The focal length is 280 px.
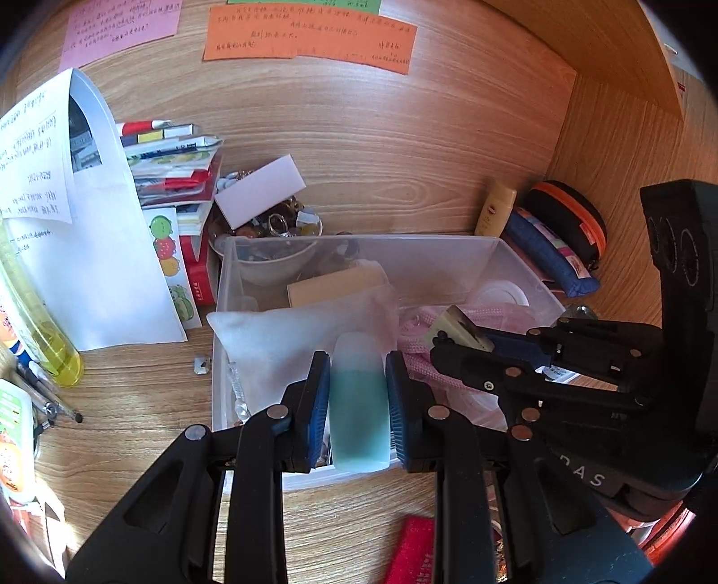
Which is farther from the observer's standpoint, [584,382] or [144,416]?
[584,382]

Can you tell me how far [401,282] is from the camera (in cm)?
25.5

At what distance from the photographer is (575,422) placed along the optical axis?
0.067 m

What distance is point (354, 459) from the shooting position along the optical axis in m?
0.094

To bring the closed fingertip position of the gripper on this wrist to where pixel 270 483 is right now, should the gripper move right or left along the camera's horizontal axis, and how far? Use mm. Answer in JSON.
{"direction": "left", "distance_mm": 21}

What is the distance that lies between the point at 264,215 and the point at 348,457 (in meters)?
0.200

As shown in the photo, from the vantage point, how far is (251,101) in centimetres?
20.1

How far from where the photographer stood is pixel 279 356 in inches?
4.77

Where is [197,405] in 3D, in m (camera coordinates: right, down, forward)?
(-0.116, 0.082, 0.160)

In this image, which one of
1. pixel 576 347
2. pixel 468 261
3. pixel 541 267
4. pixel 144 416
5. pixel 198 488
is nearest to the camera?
pixel 198 488

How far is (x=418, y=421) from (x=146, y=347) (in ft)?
0.745

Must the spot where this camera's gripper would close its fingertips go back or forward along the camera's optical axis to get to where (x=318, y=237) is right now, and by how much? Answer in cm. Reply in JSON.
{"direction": "forward", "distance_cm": 7.1}

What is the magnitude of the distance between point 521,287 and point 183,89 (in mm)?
371

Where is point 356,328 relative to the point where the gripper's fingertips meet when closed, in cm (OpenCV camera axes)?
(-0.1, -1.6, 1.0)

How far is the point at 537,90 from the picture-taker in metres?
0.265

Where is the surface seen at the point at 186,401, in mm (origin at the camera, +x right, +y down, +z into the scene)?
(-125, 80, 160)

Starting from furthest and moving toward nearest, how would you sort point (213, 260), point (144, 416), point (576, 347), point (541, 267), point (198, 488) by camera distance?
point (541, 267) > point (213, 260) > point (144, 416) > point (576, 347) > point (198, 488)

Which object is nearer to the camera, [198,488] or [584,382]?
[198,488]

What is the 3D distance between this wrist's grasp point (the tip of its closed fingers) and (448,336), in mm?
49

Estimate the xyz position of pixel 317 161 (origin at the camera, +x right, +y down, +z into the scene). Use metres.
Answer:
(-0.046, -0.139, 0.269)

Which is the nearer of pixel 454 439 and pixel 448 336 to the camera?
pixel 454 439

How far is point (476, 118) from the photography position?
0.939ft

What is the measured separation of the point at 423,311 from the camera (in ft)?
0.695

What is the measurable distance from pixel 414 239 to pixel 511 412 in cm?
16.4

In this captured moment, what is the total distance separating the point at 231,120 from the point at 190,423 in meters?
0.261

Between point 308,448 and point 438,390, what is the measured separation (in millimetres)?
126

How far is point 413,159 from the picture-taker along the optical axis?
1.001ft
